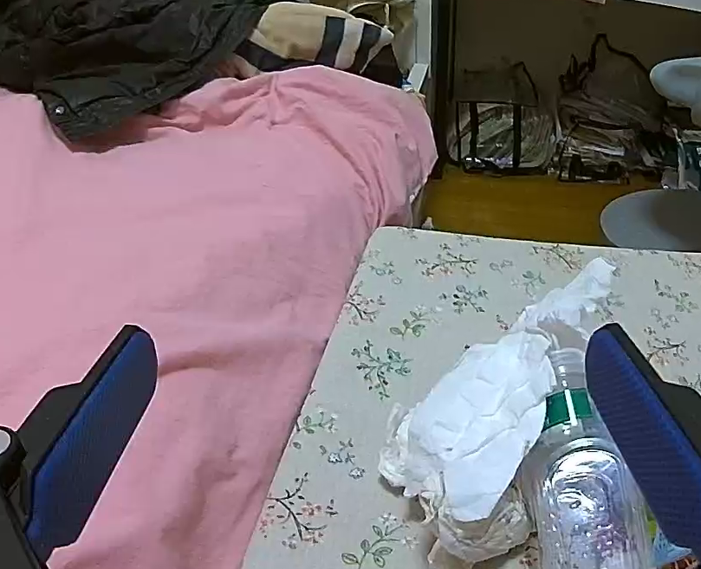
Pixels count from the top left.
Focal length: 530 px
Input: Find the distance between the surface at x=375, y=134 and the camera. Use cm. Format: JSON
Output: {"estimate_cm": 66.4}
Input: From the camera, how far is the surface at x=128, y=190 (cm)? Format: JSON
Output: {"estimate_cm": 49.4}
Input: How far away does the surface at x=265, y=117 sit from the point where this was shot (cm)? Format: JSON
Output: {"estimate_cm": 66.1}
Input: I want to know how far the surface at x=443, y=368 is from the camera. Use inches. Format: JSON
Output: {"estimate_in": 16.0}
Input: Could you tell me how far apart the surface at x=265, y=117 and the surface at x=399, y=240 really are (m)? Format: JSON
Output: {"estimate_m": 0.265}
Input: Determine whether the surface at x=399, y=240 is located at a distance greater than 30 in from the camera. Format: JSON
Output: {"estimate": false}
